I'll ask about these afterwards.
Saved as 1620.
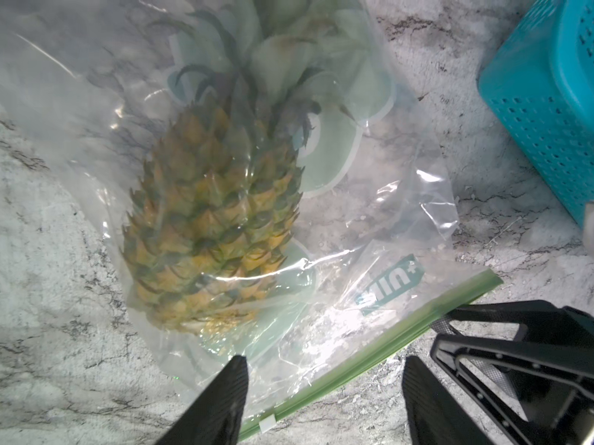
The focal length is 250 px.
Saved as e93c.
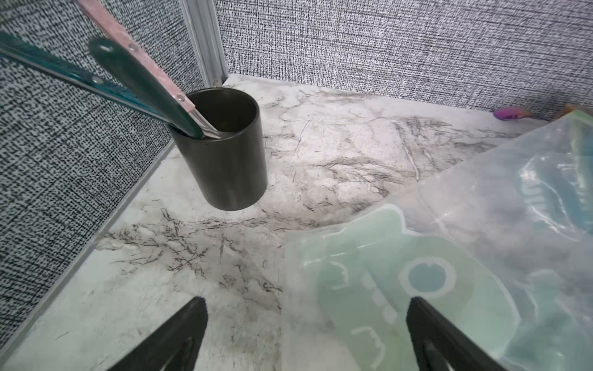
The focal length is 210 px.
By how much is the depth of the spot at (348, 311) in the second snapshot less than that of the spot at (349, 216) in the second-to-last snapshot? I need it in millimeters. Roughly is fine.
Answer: 44 mm
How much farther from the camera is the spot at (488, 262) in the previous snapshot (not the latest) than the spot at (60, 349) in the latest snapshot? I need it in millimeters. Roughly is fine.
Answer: 105 mm
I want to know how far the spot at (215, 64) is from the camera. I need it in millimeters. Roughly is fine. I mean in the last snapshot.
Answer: about 425 mm
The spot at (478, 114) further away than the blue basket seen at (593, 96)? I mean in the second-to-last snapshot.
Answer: yes
